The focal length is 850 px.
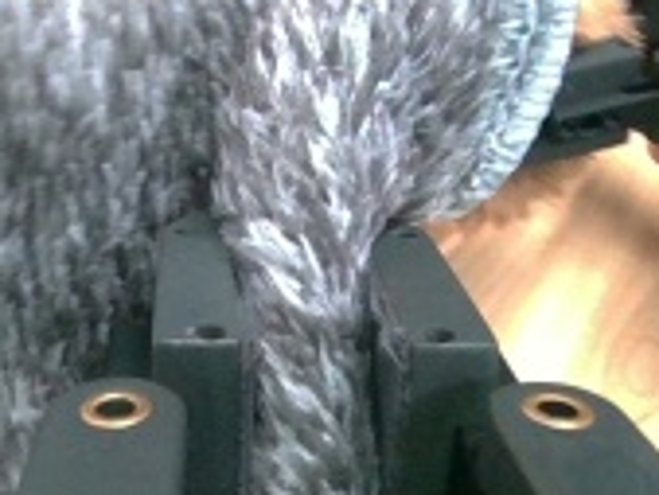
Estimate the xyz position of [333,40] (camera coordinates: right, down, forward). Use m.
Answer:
(0.000, -0.026, 0.110)

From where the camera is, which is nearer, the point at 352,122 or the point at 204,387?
the point at 204,387

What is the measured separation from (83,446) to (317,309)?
0.034 metres

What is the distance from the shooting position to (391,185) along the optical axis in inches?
4.71

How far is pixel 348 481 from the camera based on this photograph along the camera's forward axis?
3.61 inches

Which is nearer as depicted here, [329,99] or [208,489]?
[208,489]

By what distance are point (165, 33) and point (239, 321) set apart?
56 millimetres

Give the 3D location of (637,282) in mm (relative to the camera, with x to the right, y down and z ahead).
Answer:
(102, 12, 296)

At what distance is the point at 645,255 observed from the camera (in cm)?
30.8

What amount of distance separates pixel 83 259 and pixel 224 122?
30 millimetres

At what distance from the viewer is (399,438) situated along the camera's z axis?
0.288ft

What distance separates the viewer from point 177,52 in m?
0.128

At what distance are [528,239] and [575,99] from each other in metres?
0.099

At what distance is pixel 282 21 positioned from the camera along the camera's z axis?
0.373 feet

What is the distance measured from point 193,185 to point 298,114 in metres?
0.033

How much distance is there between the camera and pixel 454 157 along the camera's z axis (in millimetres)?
132

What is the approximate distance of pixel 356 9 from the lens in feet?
0.364

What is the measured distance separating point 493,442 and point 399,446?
0.043 feet

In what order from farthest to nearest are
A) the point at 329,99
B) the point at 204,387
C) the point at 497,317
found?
1. the point at 497,317
2. the point at 329,99
3. the point at 204,387

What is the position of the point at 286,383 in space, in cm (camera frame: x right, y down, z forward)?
(-0.5, 1.5, 9.4)

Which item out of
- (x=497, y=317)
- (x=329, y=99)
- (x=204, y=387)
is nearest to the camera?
(x=204, y=387)

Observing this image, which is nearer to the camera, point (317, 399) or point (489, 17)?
point (317, 399)

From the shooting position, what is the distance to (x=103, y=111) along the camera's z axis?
0.403 feet
